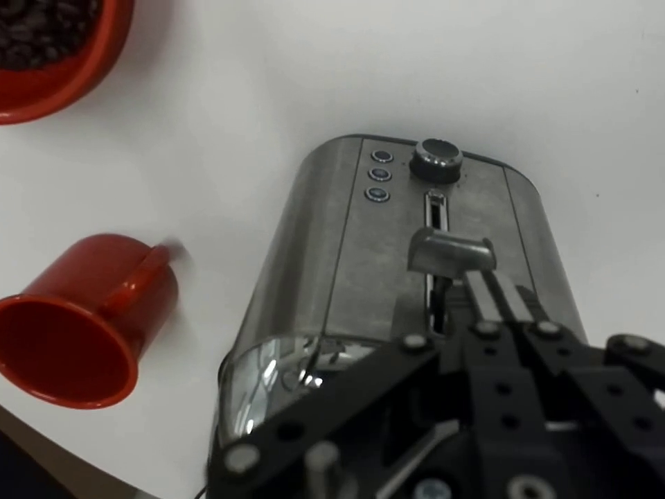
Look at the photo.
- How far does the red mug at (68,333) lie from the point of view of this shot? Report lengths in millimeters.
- ~340 mm
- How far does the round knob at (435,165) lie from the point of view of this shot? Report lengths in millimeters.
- ~249 mm
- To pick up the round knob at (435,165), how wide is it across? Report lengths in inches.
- ~1 in
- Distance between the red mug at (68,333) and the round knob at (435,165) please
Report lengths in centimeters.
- ~27 cm
